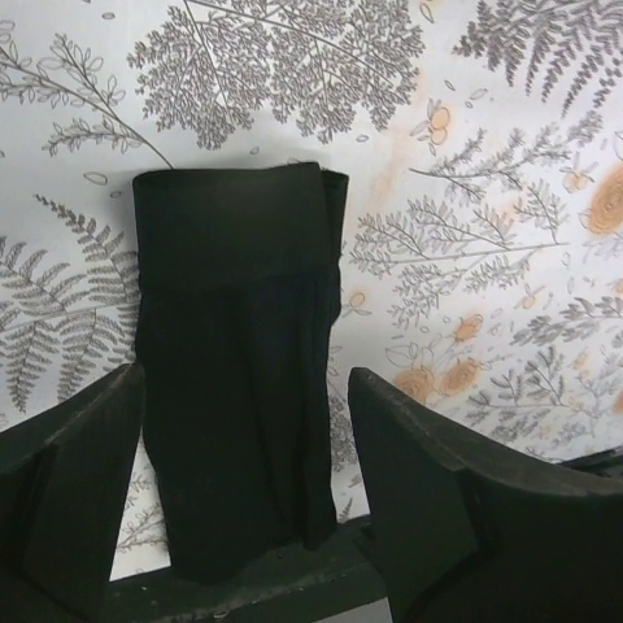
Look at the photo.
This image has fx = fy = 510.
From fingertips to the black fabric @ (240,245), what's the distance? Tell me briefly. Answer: About 63 mm.
